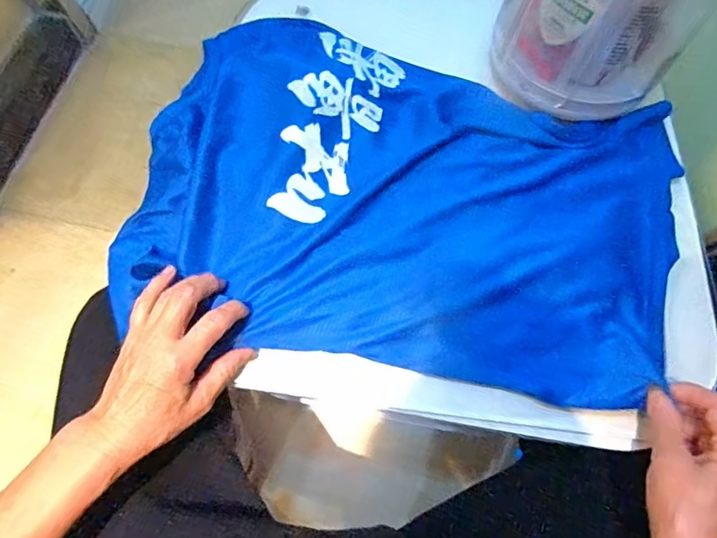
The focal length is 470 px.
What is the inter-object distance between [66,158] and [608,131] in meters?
0.953

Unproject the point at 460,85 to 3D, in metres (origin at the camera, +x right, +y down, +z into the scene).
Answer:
(0.109, -0.196, 0.479)

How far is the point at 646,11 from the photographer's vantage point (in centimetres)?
37.5

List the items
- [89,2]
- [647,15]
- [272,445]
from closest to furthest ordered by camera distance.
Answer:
[647,15], [272,445], [89,2]

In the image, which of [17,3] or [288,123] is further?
[17,3]

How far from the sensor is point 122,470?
34.6 centimetres

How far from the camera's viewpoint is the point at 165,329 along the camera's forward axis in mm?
356

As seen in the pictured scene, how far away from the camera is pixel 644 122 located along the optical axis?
46.6cm

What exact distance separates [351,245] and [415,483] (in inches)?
22.10

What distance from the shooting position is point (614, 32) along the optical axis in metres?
0.389

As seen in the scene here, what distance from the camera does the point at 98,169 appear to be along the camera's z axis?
3.135 feet

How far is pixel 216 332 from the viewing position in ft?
1.196

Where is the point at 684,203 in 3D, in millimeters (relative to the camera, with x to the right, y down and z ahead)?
(329, -67, 457)

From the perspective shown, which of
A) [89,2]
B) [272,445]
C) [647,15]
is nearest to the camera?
[647,15]

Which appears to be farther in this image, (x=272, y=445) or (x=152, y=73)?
(x=152, y=73)

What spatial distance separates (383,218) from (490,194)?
0.352ft

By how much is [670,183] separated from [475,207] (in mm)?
211

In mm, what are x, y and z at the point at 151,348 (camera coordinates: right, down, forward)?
(-152, 57, 354)

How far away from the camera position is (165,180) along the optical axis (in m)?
0.438

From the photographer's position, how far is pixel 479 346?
0.408 meters

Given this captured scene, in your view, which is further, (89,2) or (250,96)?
(89,2)

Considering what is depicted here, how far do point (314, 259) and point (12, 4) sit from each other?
86.1cm

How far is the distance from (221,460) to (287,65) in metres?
0.388
